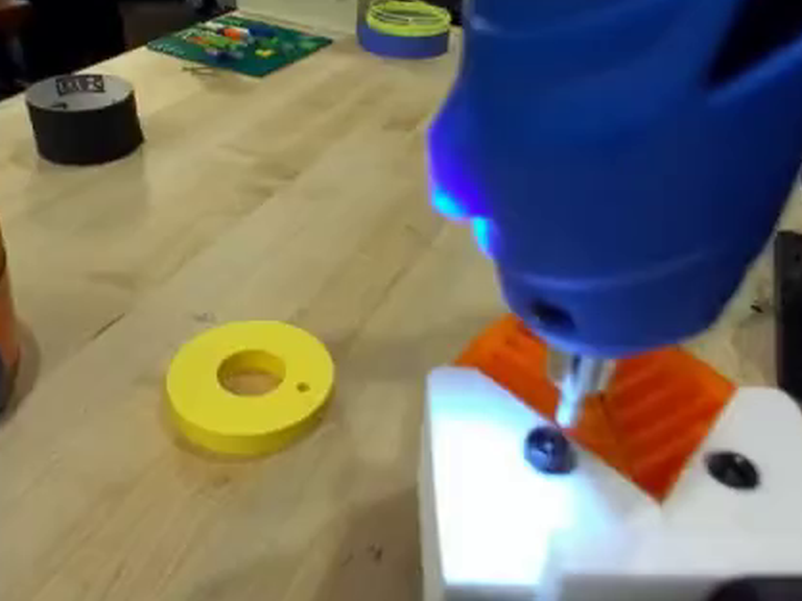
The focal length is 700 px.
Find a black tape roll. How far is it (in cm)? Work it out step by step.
Location: (85, 118)
Edge pixels: (33, 129), (136, 107)
Size in the image = sqrt((136 - 33)^2 + (129 - 107)^2) = 105 px
Actual size ≈ 8.2 cm
Depth = focal length * actual size / size in the image = 700 * 8.2 / 105 = 54.7 cm
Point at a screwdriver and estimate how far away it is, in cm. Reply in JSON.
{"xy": [653, 121], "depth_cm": 9.0}
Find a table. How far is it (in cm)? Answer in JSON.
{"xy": [267, 198], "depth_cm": 55.7}
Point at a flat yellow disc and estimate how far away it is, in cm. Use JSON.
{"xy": [252, 384], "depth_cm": 38.5}
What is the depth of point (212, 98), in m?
0.71
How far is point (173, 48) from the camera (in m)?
0.82
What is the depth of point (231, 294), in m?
0.45
